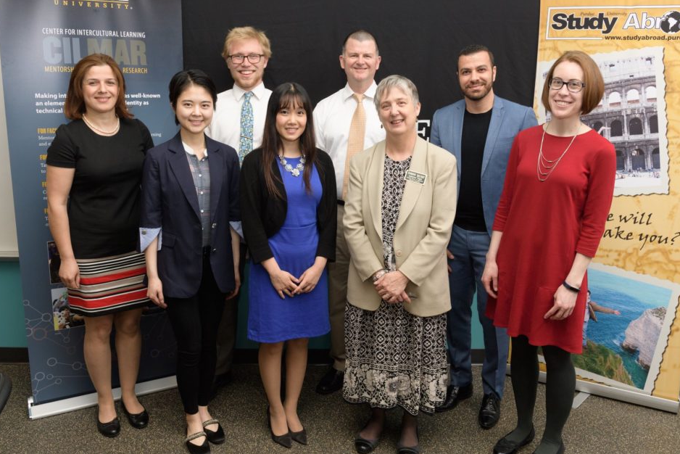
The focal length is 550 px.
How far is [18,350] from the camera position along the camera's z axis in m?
3.49

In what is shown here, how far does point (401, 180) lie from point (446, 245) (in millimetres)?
344

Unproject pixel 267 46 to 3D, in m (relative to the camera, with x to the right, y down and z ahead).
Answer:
(-0.39, -0.98, 2.97)

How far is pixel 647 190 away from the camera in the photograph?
2.91m

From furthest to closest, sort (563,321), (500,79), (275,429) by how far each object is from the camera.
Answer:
(500,79), (275,429), (563,321)

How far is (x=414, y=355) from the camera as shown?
2.47m

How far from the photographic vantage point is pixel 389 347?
2474 millimetres

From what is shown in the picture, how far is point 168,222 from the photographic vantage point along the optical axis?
2.40m

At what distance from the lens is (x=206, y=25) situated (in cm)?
313

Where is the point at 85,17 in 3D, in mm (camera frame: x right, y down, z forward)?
(-1286, -1059, 2781)

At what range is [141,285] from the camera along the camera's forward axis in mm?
2678

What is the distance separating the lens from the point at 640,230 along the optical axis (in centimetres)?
296

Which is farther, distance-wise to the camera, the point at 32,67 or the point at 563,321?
the point at 32,67

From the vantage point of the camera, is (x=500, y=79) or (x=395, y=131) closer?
(x=395, y=131)

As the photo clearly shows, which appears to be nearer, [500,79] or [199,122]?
[199,122]

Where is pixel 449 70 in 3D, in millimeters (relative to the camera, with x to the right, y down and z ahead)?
(644, -922, 3253)

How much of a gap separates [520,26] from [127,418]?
3.08 meters

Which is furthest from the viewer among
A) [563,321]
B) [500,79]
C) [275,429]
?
[500,79]

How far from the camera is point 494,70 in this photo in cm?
265

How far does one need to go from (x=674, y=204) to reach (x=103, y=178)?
9.27 ft

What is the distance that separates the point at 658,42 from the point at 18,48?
3166 millimetres

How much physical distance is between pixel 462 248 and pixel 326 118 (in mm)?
997

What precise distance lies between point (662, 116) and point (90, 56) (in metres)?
2.79
